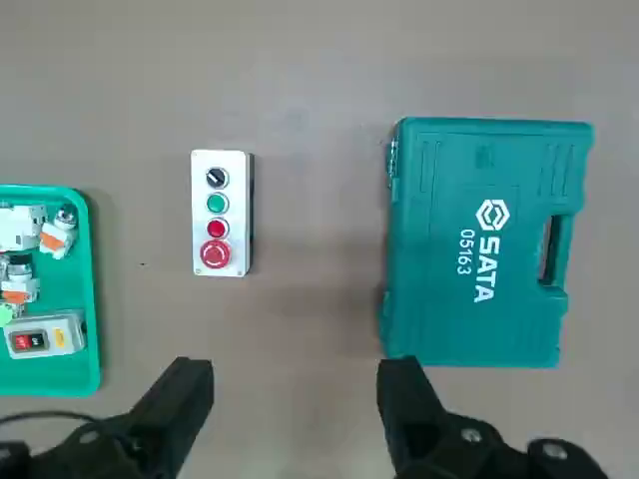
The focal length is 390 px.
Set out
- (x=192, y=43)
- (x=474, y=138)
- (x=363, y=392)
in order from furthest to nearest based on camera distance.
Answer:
(x=363, y=392) → (x=192, y=43) → (x=474, y=138)

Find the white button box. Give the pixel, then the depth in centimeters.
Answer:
(220, 213), 50.8 centimeters

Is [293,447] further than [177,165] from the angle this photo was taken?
Yes

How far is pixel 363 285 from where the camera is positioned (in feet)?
1.974

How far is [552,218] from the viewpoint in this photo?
545 millimetres

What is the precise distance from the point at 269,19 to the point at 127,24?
197 mm

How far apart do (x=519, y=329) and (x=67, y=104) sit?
2.362ft

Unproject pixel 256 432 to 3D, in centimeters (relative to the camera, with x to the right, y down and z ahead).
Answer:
(-11.3, 32.2, 65.3)

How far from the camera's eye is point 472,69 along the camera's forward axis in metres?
0.540

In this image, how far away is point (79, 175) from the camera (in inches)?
22.45

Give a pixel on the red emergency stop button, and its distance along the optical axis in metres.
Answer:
(215,254), 0.507 metres

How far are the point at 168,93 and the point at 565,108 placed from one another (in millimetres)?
570

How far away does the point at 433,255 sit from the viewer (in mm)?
518

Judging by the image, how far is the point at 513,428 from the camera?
0.652m

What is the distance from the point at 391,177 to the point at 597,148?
1.032 feet

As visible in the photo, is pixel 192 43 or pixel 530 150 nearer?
pixel 530 150

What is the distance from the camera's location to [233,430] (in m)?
0.653

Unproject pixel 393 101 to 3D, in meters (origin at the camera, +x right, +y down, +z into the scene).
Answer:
(0.101, -0.203, 0.548)

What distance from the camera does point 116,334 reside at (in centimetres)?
62.0
